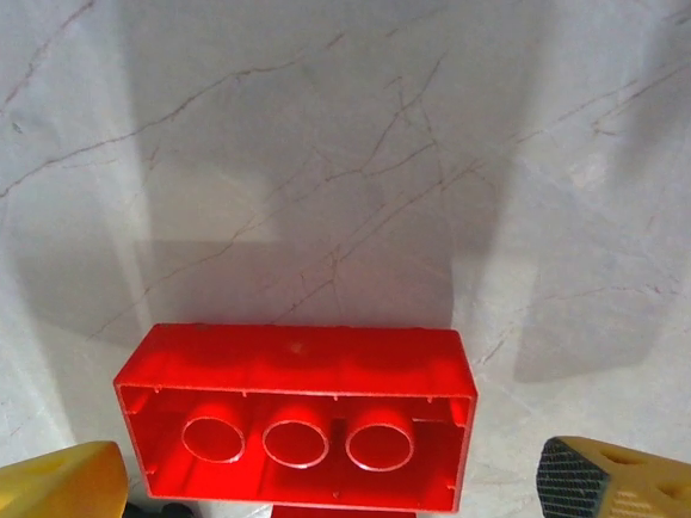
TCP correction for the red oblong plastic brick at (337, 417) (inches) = 0.0 to the right / 0.4 up
